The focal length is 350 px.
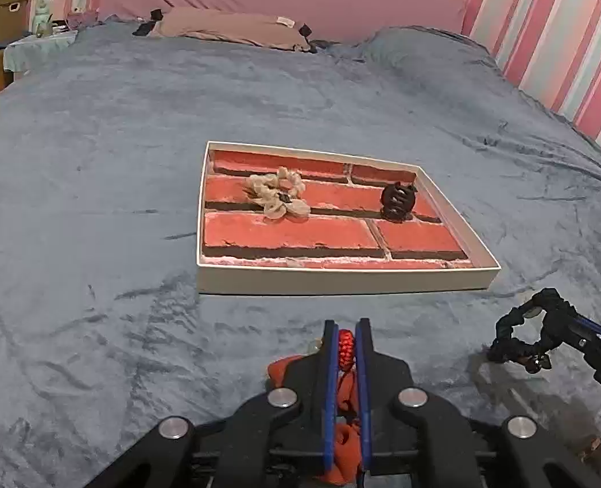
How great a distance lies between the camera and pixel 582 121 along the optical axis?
1.050 meters

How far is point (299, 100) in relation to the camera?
2.504 ft

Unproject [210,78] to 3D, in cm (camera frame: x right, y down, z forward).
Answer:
(-22.8, -39.6, 77.2)

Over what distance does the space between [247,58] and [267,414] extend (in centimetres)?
113.7

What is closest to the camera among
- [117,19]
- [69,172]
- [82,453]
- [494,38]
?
[82,453]

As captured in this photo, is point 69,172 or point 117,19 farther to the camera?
point 117,19

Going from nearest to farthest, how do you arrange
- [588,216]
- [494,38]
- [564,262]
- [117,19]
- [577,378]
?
[577,378] → [564,262] → [588,216] → [117,19] → [494,38]

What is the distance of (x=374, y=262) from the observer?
0.378 metres

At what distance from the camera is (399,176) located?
53.7 centimetres

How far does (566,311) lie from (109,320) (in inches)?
13.72

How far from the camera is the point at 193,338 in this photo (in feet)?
0.855

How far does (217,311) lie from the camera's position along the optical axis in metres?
0.287

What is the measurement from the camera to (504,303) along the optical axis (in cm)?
37.0

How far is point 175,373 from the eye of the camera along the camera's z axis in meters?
0.234

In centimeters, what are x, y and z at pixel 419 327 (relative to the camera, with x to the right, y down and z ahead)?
(11.1, 8.0, 31.5)

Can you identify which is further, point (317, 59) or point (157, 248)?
point (317, 59)

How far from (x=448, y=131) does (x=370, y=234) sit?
63.9cm

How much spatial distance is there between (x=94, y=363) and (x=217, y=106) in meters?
0.552

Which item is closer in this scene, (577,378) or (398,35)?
(577,378)

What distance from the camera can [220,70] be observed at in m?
0.842

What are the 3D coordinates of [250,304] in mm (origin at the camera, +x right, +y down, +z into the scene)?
(-44, 52, 301)

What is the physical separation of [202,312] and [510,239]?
1.533 feet

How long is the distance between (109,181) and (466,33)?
2.120 meters
